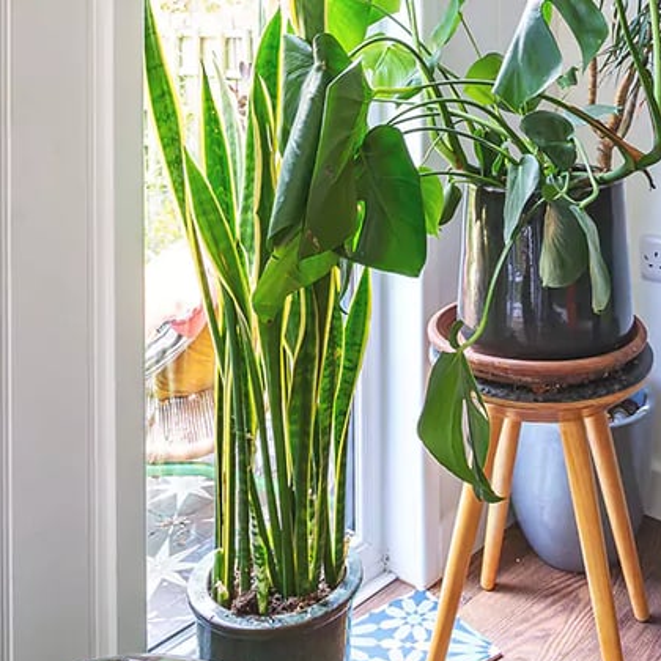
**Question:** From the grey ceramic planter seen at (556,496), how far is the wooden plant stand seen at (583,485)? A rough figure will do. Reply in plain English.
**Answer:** Around 0.5 metres.

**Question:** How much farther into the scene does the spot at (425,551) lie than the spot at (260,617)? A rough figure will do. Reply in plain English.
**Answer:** About 0.6 metres further away.

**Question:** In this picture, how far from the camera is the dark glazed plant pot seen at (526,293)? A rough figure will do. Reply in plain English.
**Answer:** I'd estimate 1.9 metres.

